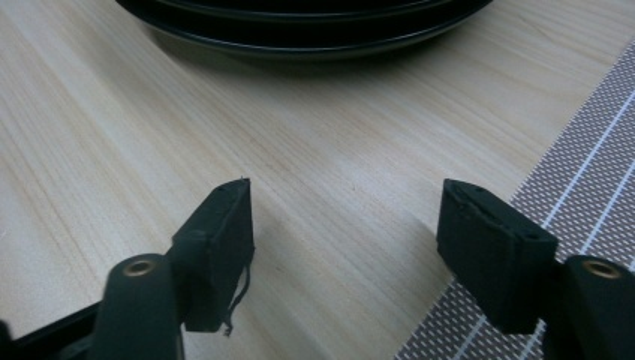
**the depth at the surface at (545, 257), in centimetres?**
6 centimetres

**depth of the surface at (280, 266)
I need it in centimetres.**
10 centimetres

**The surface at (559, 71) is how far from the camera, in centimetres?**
15 centimetres

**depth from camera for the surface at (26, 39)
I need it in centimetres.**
16 centimetres

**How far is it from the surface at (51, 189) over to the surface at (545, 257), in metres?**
0.15 metres

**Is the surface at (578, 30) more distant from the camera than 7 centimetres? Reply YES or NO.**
YES

